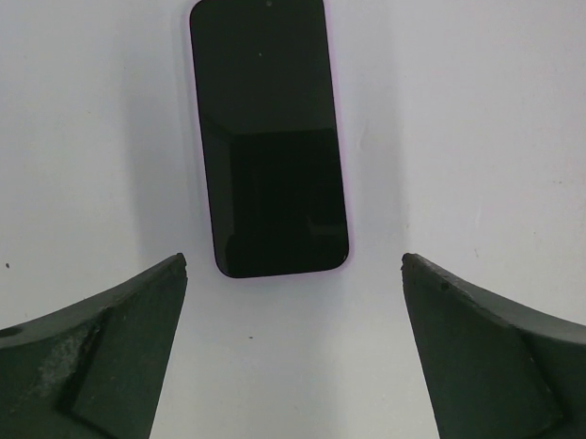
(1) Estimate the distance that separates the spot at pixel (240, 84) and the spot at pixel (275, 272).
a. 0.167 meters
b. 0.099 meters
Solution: b
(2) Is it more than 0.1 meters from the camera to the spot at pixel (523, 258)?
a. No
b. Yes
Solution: b
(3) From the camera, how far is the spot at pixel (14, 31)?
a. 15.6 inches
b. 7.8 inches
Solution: b
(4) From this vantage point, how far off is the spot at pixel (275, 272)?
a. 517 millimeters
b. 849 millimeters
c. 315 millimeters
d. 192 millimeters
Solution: d
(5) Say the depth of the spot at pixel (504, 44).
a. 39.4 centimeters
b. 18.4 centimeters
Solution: b
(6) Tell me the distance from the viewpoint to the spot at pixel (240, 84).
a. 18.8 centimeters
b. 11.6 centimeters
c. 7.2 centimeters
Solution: a
